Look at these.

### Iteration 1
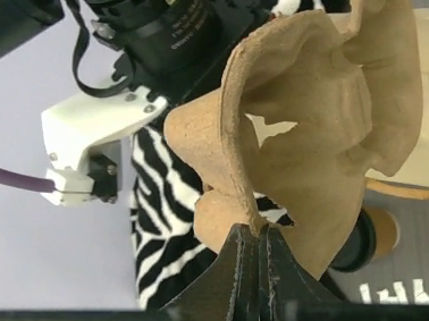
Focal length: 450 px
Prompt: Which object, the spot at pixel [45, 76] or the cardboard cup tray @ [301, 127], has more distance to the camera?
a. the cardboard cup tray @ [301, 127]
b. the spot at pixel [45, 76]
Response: b

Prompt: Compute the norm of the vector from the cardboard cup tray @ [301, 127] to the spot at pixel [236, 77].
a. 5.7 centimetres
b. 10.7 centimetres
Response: a

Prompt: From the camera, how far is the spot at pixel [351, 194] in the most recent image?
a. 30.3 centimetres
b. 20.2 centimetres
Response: b

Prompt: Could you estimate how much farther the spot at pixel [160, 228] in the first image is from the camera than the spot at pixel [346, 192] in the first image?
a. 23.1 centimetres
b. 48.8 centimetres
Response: b


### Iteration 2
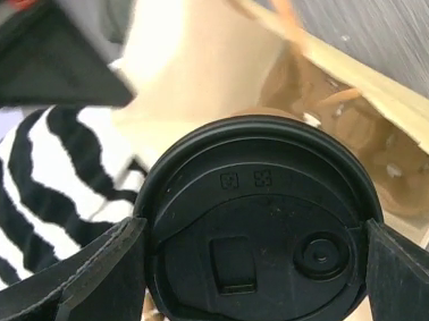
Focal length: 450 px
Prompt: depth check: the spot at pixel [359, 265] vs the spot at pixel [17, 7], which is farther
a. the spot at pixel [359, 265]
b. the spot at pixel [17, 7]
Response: b


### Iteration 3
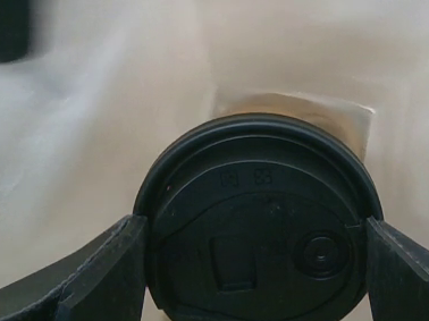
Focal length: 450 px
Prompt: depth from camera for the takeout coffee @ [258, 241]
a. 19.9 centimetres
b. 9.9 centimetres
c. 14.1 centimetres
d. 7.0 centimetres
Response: c

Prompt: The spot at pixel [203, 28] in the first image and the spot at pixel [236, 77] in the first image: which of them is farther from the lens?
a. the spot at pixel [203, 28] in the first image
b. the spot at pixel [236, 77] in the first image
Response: a

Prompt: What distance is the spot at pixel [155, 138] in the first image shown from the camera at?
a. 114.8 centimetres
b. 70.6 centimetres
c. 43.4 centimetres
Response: b


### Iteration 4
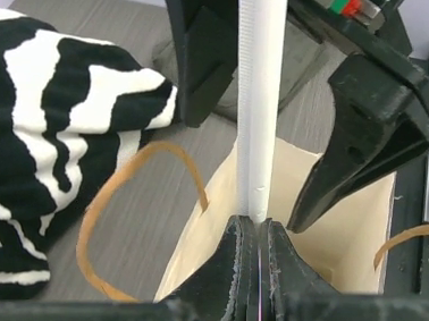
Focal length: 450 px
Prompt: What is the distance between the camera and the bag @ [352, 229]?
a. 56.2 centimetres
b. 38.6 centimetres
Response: b

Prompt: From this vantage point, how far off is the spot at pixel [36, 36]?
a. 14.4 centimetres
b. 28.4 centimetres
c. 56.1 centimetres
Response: c

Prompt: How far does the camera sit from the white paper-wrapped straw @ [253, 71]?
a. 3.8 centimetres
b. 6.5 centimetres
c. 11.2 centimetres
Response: c

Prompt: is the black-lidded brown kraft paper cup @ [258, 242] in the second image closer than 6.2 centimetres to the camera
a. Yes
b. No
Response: b

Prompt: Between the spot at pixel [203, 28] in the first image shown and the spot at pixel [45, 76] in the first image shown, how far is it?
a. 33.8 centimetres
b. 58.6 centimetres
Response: b

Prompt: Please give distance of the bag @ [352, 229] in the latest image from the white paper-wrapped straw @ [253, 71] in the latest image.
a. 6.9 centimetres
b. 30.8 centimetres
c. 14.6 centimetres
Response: b

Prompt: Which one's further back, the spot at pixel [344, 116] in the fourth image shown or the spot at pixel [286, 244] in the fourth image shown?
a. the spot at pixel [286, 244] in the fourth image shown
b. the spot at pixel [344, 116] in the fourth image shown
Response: b

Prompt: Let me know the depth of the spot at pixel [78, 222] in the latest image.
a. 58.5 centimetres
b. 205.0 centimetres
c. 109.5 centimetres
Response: a

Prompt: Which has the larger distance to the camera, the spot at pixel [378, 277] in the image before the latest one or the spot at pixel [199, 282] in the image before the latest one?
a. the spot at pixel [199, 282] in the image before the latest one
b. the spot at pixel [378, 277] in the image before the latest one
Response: a

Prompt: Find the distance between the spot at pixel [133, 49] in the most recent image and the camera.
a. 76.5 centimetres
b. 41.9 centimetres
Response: a

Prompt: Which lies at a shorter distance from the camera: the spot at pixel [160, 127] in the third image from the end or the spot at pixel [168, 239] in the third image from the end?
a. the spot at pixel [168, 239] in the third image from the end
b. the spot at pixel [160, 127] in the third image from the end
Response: a

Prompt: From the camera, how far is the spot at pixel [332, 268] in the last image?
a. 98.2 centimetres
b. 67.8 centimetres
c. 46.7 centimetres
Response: c

